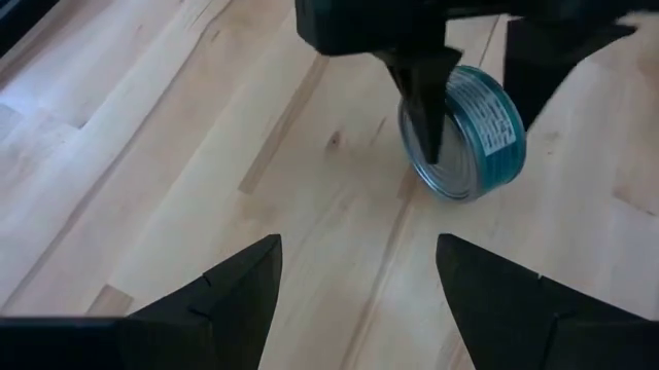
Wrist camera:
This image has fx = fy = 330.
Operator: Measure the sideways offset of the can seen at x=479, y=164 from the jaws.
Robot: Right: 2.8 inches
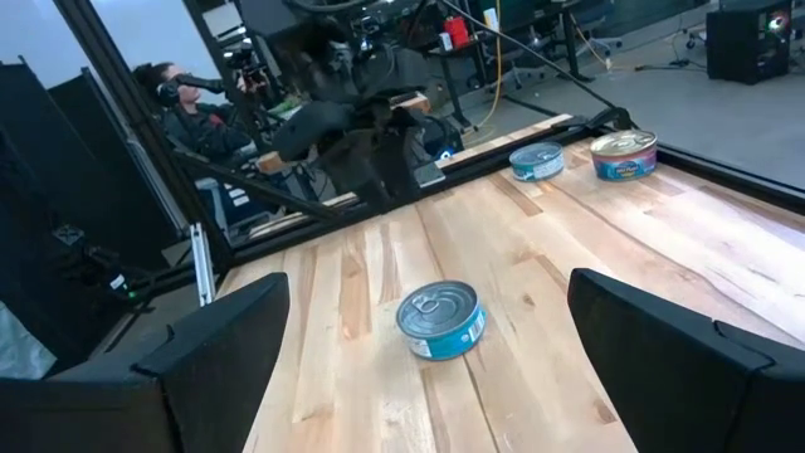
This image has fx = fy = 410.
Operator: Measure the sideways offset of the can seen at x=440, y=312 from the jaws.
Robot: Right: 1.1 inches
